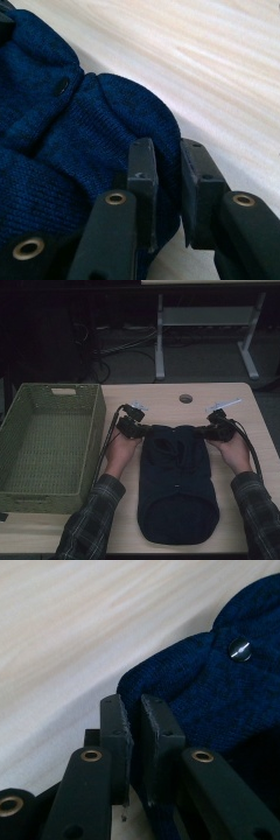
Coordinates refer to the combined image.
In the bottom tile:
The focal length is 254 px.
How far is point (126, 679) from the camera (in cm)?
10.0
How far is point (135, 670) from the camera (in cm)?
9.9
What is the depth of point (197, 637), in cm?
11.3
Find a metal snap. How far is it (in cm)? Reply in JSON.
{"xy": [239, 649], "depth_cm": 11.4}
